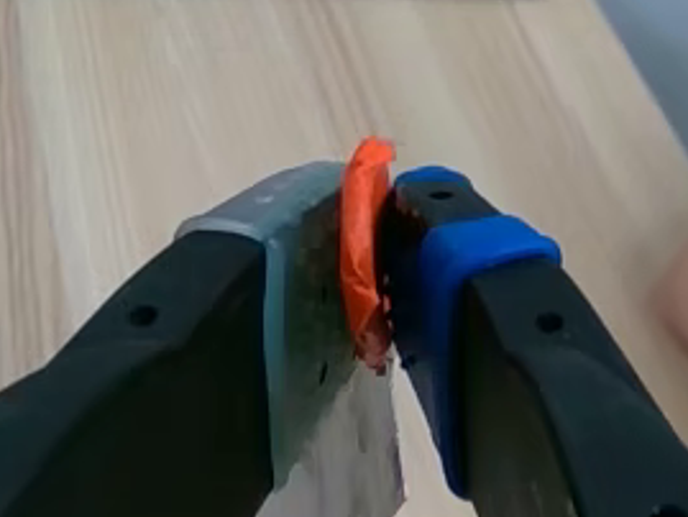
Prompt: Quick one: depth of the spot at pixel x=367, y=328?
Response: 0.126 m

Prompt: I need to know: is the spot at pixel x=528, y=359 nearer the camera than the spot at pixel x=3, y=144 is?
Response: yes

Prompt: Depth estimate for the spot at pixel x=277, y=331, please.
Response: 0.109 m

